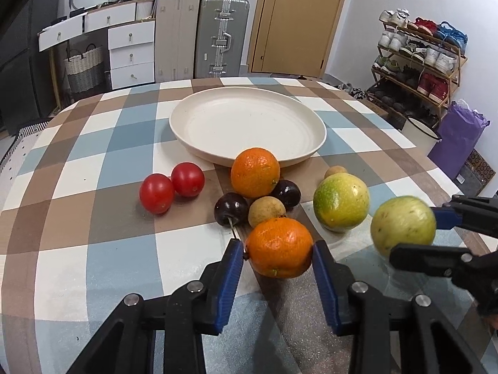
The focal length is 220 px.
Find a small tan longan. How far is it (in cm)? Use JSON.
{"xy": [266, 211], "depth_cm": 19.9}
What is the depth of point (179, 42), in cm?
133.4
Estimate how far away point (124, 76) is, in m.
1.355
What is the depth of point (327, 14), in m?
2.047
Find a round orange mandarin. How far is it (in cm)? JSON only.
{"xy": [280, 247], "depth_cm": 11.9}
